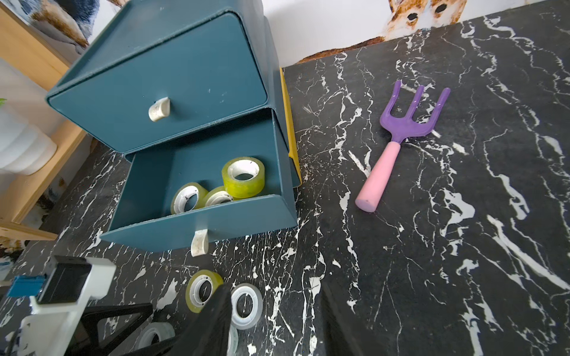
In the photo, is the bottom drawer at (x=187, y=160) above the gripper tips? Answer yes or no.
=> Yes
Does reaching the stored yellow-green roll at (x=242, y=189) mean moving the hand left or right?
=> left
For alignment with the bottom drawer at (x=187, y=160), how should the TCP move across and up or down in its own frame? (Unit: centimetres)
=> 13.8 to the left; 2.2 down
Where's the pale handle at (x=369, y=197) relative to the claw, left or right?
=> right
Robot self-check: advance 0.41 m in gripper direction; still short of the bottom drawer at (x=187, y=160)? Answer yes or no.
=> No
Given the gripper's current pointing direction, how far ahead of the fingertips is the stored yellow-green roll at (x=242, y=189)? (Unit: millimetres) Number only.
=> 124
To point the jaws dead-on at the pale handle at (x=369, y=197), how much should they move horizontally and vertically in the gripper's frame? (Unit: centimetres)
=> 11.3 to the right; 3.9 down
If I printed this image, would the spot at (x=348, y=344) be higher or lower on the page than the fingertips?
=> Lower
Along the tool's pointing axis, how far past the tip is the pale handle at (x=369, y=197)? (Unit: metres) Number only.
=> 0.150
